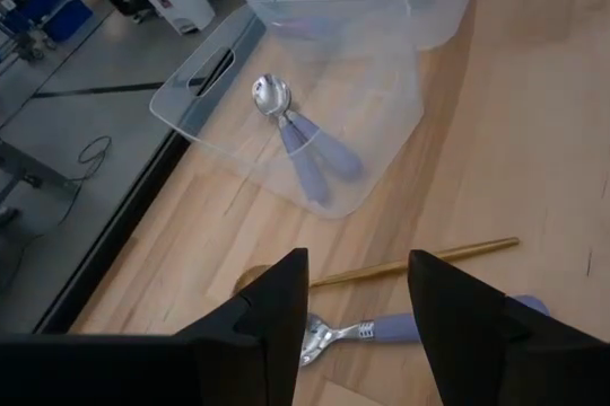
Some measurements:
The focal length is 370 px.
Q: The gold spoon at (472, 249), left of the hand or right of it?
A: Should be right.
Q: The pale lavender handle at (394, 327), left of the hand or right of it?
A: Should be right.
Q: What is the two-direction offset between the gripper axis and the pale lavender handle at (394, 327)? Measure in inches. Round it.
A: Move 1 inch to the right and 3 inches down.
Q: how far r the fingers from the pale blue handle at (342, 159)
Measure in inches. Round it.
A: 7 inches.
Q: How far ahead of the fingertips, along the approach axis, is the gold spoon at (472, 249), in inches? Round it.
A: Estimated 4 inches.
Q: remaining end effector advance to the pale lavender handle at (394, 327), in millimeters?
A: Looks like 68 millimeters.
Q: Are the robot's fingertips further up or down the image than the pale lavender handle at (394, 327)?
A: In the image, the robot's fingertips appear further up.
